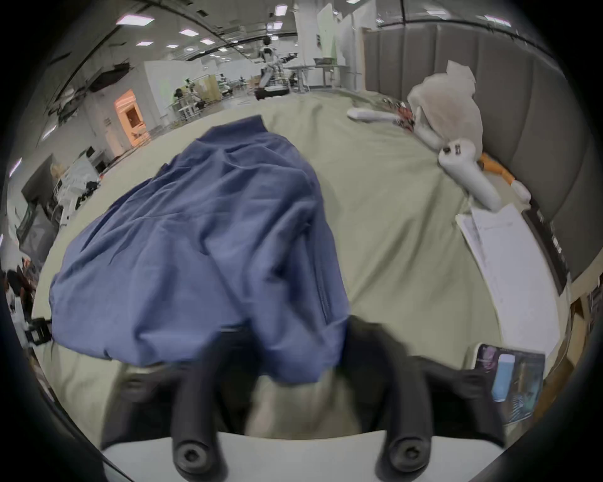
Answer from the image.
**40 millimetres — is the surface at (289,354) closer than that to the camera?**
No

**What's the z-distance of the surface at (440,238) from the camera?**
The image puts the surface at (440,238) at a depth of 128 millimetres.

**How far does the surface at (442,178) lie from the point of view of this shot?**
The camera is separated from the surface at (442,178) by 180 millimetres.

**Estimate how far from the lens the surface at (199,272) is.**
Relative to the camera, the surface at (199,272) sits at a depth of 127 millimetres.

**i need the depth for the surface at (157,318)**
The surface at (157,318) sits 107 millimetres from the camera.

